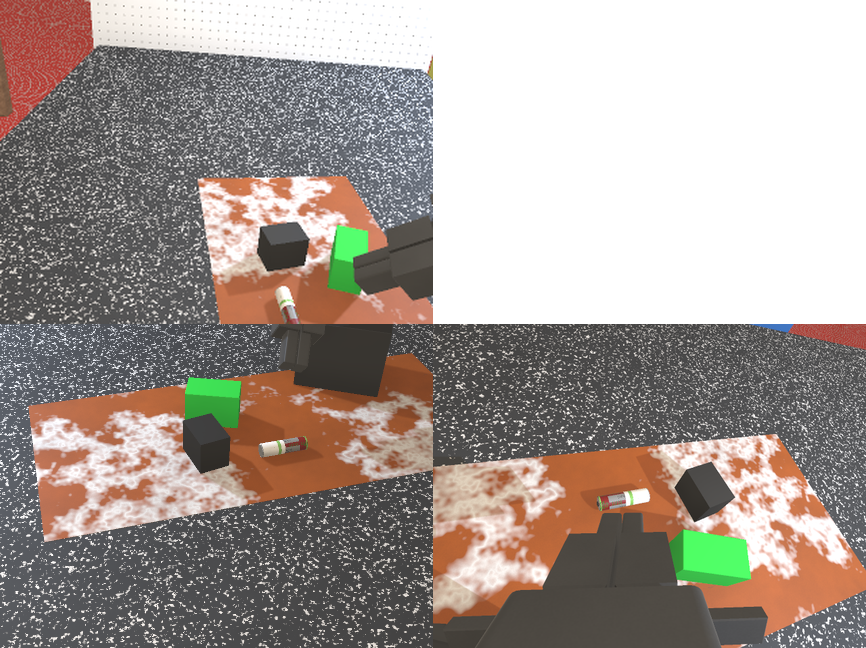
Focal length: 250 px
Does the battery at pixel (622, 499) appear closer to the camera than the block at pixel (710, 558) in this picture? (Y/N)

N

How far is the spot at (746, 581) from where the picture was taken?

About 23.8 cm

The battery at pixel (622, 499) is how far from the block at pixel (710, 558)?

About 9.4 cm

